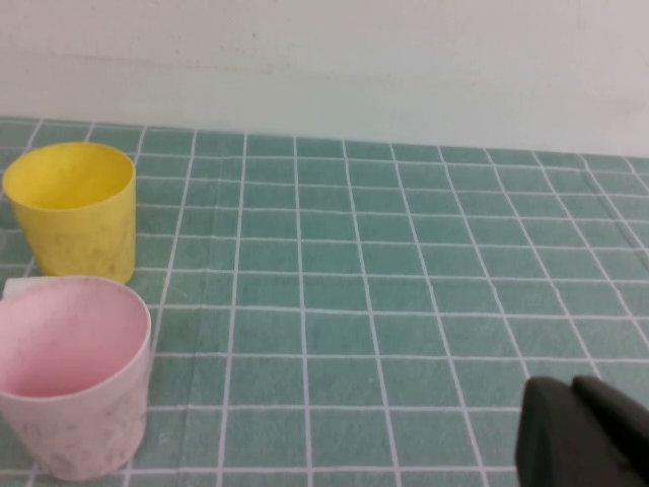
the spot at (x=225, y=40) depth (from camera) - 57.8 centimetres.
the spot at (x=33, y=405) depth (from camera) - 26.5 centimetres.
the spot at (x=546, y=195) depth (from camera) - 60.3 centimetres.
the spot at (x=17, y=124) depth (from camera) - 60.3 centimetres.
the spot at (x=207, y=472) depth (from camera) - 34.2 centimetres.
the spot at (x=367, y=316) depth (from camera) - 45.1 centimetres.
